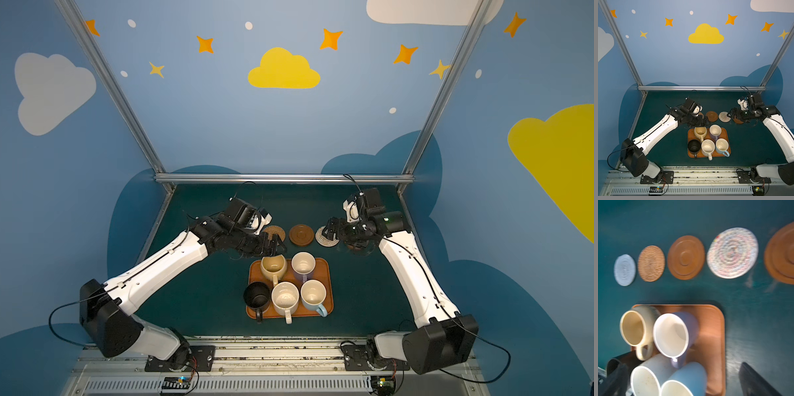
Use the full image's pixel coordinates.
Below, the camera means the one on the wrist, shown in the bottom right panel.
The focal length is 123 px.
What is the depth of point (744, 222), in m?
0.272
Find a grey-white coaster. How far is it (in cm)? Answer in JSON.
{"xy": [624, 270], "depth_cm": 44.3}
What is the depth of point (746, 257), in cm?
26.5
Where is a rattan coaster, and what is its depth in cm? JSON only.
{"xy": [651, 263], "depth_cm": 38.8}
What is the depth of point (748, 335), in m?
0.271
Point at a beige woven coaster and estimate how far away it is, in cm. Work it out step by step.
Position in the image: (732, 252)
Endpoints: (716, 236), (749, 269)
Size in pixels = √((749 − 716)² + (269 − 236)²) = 47 px
Physical size ≈ 10.5 cm
Distance = focal length × physical size / size in pixels = 123 × 10.5 / 47 = 27.5 cm
